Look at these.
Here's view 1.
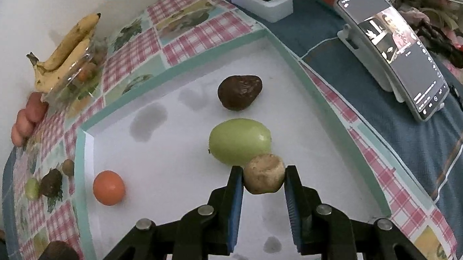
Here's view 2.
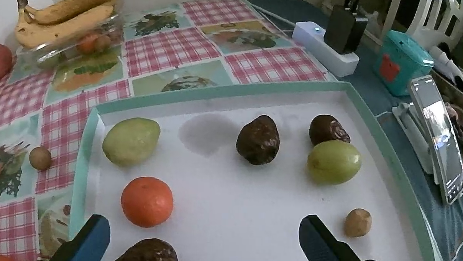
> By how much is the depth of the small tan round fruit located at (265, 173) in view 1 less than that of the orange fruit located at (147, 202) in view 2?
0.049 m
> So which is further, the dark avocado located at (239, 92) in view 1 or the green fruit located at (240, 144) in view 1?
the dark avocado
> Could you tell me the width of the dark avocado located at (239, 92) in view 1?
0.042 m
